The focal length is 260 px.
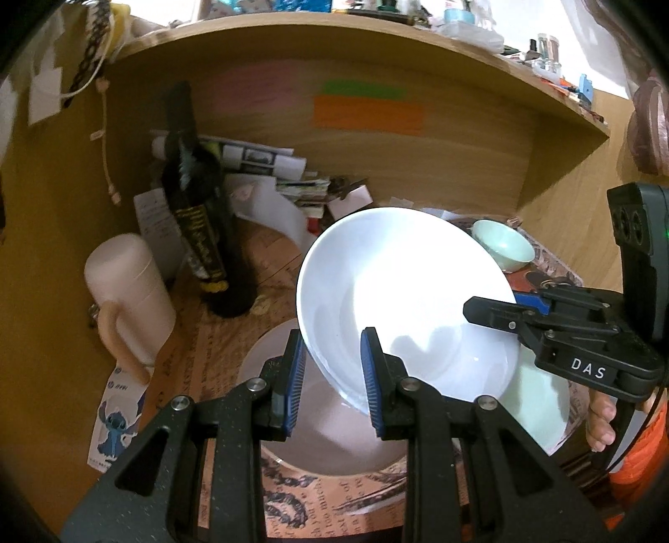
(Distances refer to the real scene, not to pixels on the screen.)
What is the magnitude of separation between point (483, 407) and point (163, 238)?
374 mm

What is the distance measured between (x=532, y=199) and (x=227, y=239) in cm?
65.0

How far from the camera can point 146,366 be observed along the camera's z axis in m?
0.222

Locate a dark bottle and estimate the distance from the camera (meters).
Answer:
(197, 217), 0.229 meters

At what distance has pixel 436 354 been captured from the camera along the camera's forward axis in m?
0.154

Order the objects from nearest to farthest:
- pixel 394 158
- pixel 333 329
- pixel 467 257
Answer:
pixel 333 329
pixel 467 257
pixel 394 158

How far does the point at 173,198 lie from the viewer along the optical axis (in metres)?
0.216

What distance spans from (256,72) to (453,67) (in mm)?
318

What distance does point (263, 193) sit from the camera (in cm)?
32.1

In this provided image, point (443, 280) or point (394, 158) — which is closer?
point (443, 280)

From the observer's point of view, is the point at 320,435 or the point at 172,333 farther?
the point at 172,333

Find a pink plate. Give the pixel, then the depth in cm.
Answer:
(335, 443), 19.0 cm

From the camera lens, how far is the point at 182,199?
0.218m

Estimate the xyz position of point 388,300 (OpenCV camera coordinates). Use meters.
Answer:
(0.037, 0.021, 0.172)

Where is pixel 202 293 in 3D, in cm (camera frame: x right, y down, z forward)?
(-18.6, 3.4, 33.0)

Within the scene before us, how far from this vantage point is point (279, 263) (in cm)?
34.3

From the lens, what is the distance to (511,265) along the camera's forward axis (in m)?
0.386

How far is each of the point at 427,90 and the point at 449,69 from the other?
83 mm

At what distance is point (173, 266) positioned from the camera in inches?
12.62

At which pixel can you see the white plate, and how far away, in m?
[402, 301], 0.173 m
